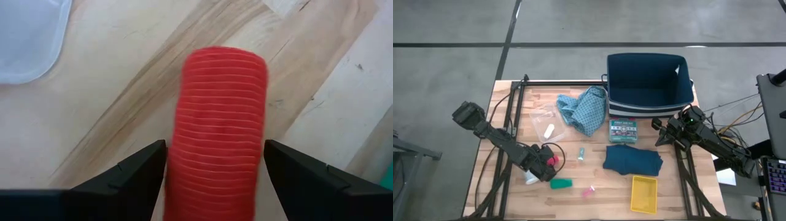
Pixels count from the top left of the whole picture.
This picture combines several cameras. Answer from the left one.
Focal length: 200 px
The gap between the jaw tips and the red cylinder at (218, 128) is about 1.0 in.
